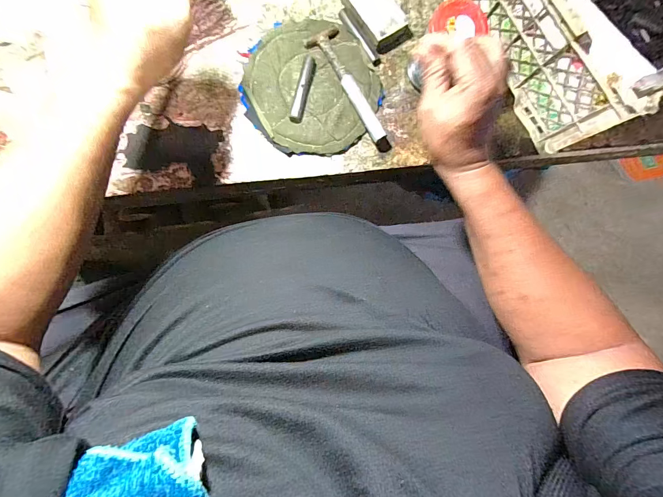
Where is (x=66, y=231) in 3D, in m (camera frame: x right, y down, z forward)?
(-0.204, -0.013, 0.256)

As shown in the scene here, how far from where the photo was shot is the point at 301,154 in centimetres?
43.7

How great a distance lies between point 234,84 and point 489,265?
1.243 ft

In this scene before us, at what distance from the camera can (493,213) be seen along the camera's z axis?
337 millimetres

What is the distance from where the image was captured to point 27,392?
0.21 metres

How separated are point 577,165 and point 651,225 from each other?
0.33m

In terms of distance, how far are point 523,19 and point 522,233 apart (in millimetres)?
268

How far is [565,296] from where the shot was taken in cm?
31.3

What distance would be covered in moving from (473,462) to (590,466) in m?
0.10

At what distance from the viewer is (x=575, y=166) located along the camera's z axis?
1.04 meters

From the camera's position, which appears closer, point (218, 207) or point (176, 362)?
point (176, 362)

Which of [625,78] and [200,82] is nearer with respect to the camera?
[625,78]

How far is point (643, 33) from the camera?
1.557 ft

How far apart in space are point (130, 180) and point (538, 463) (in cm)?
47.5

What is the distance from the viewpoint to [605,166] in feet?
3.43

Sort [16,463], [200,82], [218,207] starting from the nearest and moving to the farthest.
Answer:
[16,463], [200,82], [218,207]

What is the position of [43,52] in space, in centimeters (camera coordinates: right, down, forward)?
(-35.5, -24.2, 41.1)

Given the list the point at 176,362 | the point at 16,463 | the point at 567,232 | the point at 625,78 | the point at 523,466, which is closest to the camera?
the point at 16,463

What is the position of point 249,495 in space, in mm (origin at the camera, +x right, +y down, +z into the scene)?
(-39, 118, 160)

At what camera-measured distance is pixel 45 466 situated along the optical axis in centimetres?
15.4

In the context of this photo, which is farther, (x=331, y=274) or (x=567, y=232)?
(x=567, y=232)

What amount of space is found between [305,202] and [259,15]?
21.46 inches

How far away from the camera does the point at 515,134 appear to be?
18.34 inches
